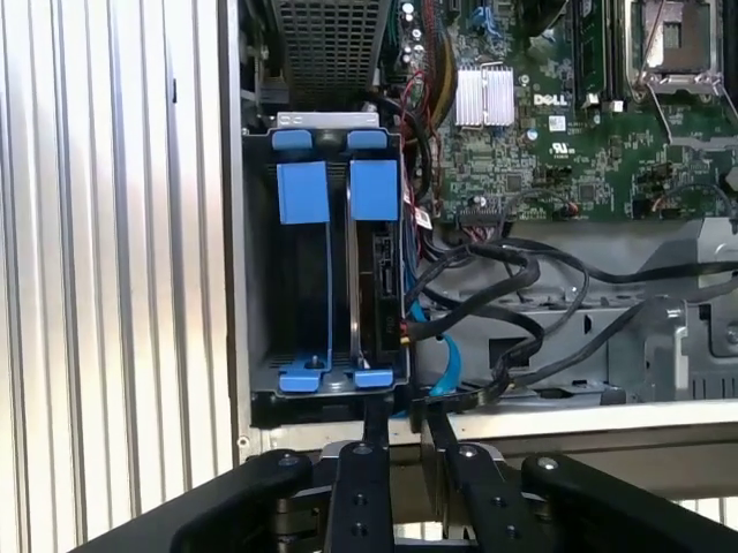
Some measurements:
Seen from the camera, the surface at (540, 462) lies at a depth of 102 mm.
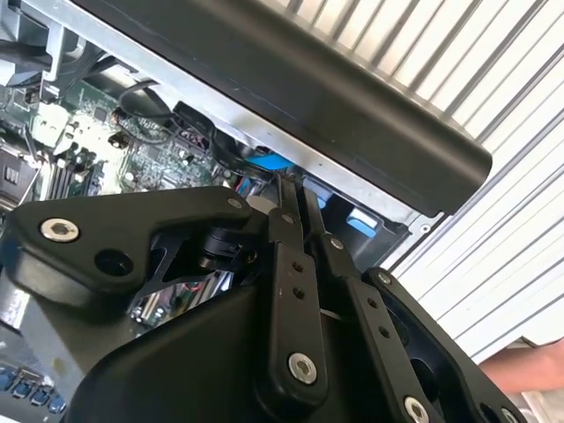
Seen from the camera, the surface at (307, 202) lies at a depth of 149 mm.
